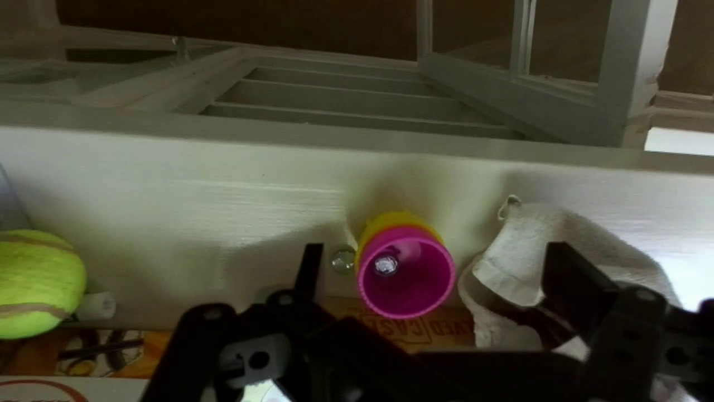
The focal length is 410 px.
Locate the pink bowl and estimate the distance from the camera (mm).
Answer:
(413, 290), 257 mm

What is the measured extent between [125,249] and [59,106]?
10.0cm

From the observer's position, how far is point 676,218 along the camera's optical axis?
1.016 feet

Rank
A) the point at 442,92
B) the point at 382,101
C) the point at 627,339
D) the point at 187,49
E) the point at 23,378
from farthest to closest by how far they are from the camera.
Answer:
the point at 442,92
the point at 382,101
the point at 187,49
the point at 23,378
the point at 627,339

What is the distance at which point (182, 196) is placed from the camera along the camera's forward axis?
262 mm

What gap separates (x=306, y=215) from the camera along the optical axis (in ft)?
0.91

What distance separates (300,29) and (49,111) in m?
1.07

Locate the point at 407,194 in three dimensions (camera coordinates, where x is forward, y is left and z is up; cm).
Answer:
(27.7, -3.3, 0.6)

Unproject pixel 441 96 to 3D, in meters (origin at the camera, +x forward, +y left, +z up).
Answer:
(1.003, -0.202, 0.261)

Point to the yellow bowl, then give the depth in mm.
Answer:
(397, 218), 261 mm

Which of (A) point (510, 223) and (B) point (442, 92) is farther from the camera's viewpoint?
(B) point (442, 92)

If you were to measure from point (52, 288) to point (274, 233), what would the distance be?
0.13m

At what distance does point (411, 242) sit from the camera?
266 mm

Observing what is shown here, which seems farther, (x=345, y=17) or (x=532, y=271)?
(x=345, y=17)

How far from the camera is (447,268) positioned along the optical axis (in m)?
0.24

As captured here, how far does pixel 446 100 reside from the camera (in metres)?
0.93

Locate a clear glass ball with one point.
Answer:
[343, 261]

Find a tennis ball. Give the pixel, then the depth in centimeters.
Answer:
(39,285), 22.3 centimeters

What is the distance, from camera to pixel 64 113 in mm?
254

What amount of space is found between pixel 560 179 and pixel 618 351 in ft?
0.72

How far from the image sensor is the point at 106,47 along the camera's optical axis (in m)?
1.07

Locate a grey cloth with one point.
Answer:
(580, 229)
